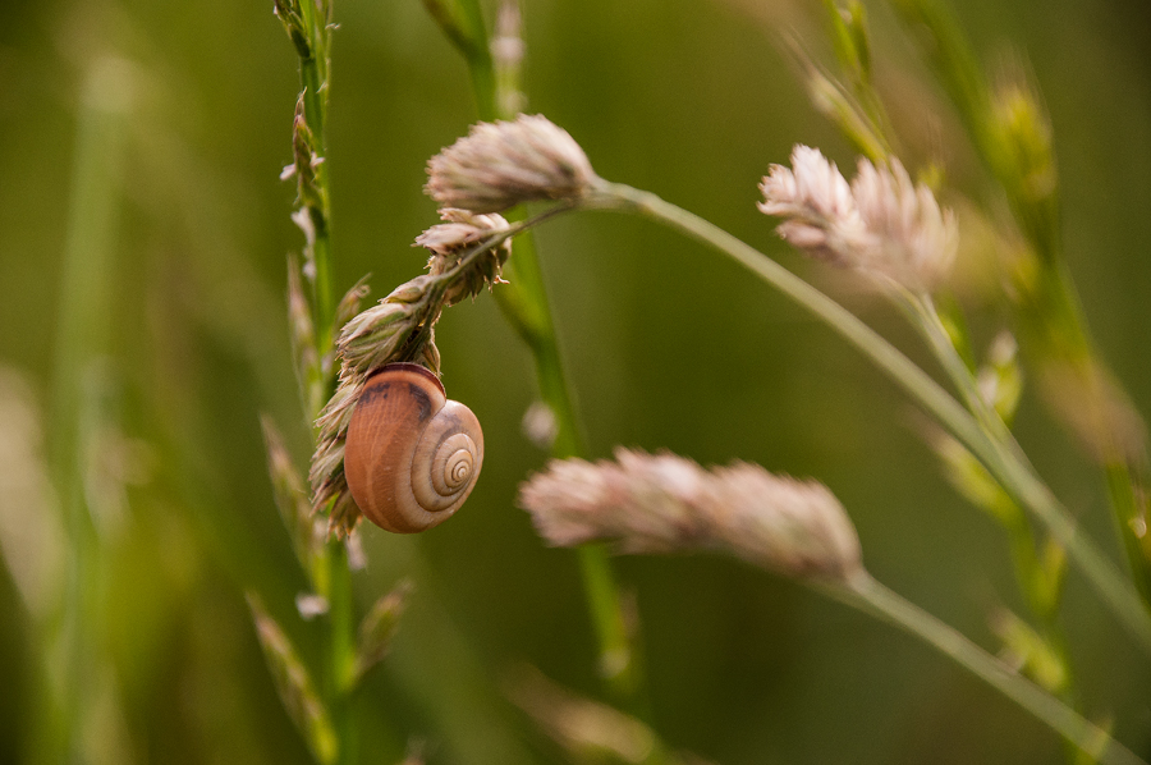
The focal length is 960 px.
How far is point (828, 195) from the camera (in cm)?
8.3
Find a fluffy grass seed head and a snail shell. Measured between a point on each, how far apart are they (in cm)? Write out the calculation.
Fluffy grass seed head: at (693, 513), depth: about 9.0 cm
Snail shell: at (411, 450), depth: about 9.2 cm
Difference in the image plane: about 2.7 cm
Depth difference = 9.2 - 9.0 = 0.2 cm
Total distance = sqrt(difference in the image plane^2 + depth difference^2) = sqrt(2.7^2 + 0.2^2) = 2.7 cm
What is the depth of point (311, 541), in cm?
10.4
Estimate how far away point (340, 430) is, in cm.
9.3
